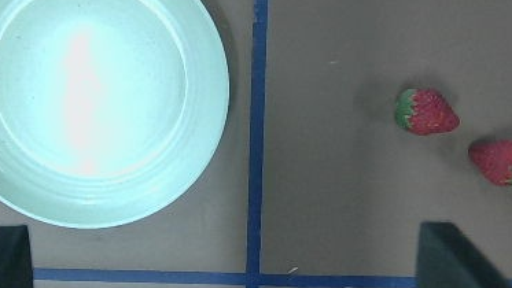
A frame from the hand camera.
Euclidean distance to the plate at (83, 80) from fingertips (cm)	29.6
